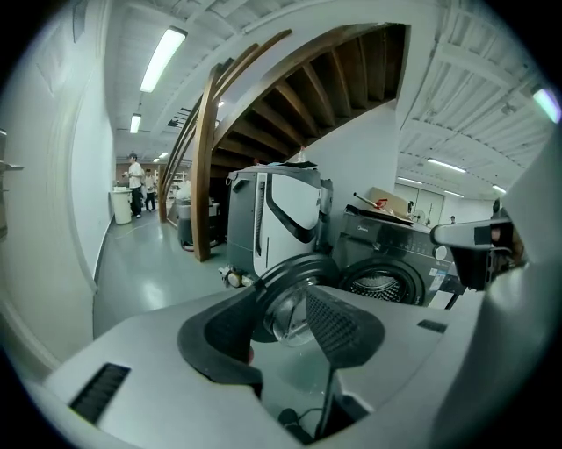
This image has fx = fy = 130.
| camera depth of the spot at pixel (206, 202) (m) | 1.42 |
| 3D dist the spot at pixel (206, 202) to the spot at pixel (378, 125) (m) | 2.76 |
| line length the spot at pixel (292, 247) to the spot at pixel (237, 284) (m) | 0.72 |
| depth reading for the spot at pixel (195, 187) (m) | 1.29 |
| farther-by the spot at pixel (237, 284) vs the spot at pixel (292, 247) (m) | 0.27 |
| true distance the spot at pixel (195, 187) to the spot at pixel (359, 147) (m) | 2.36 |
